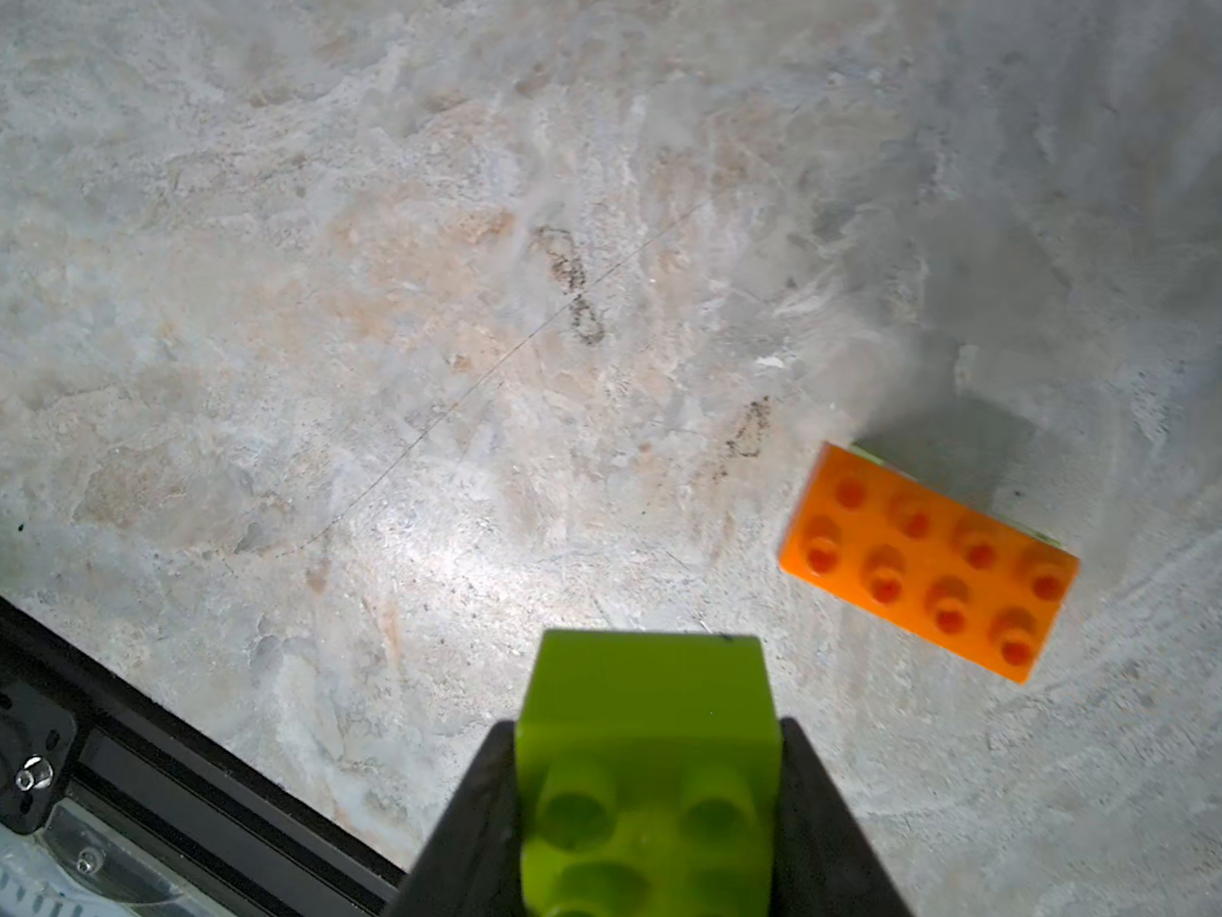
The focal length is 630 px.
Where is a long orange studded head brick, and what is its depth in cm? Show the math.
Pixel: (929, 559)
Edges: (799, 502), (1053, 623)
Apparent size = sqrt((1053 - 799)**2 + (623 - 502)**2) = 281 px
Physical size ~ 6.4 cm
Distance = focal length * physical size / apparent size = 630 * 6.4 / 281 = 14.3 cm
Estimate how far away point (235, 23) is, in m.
0.293
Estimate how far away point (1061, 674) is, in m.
0.271
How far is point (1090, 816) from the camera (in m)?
0.272
